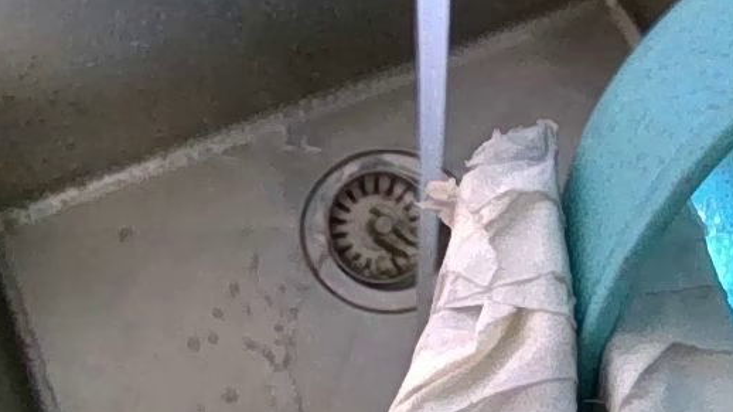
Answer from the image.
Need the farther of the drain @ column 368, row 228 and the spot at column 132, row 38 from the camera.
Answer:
The drain @ column 368, row 228
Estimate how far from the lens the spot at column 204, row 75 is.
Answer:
58.2 cm
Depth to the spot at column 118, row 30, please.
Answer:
51.9 cm
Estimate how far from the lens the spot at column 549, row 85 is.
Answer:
66.5 cm
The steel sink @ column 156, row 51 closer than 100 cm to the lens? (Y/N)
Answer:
Y
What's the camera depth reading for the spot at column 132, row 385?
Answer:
57.9 cm
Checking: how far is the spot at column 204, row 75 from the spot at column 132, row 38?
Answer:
6.4 cm
